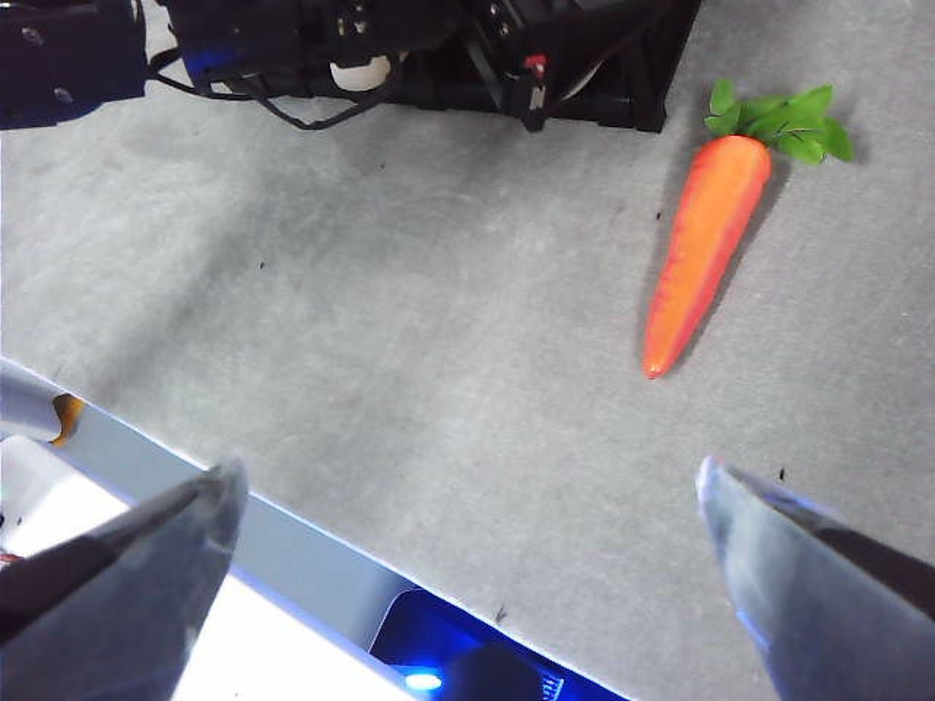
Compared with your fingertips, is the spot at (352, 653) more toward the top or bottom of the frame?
Bottom.
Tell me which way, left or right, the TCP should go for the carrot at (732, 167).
Right.
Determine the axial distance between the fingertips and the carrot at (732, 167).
Approx. 248 millimeters.
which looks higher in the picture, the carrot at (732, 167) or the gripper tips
The carrot at (732, 167).
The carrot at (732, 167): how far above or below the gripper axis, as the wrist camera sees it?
35 millimeters up.
